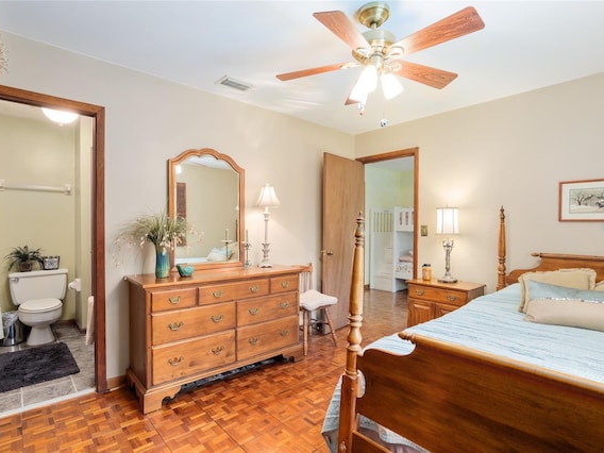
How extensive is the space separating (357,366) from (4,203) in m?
4.51

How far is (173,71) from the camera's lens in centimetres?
267

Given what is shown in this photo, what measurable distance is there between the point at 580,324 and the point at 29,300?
16.4 ft

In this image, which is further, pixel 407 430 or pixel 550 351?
pixel 550 351

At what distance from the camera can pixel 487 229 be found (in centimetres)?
332

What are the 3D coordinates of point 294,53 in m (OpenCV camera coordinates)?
(-0.06, -1.27, 2.36)

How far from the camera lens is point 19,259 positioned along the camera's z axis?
3750 millimetres

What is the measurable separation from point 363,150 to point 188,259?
2.73 metres

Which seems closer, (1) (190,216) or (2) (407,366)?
(2) (407,366)

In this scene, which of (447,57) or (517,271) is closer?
(447,57)

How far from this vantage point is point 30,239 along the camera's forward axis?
390cm

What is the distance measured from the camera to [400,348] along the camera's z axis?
1572 mm

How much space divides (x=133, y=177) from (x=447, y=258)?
3.13m

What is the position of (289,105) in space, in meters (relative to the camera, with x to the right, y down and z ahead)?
(-0.13, -1.28, 3.42)

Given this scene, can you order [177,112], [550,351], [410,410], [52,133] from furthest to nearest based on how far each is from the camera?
[52,133]
[177,112]
[550,351]
[410,410]

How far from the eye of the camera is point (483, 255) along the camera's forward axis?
334 cm

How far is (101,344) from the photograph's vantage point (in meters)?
2.48

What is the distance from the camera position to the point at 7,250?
12.3ft

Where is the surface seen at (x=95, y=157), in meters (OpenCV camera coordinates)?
(-1.60, -0.53, 2.47)

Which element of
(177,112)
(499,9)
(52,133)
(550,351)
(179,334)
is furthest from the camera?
(52,133)

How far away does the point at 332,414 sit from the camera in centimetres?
150

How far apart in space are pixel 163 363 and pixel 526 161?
3.56m

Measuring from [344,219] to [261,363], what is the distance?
6.48 feet
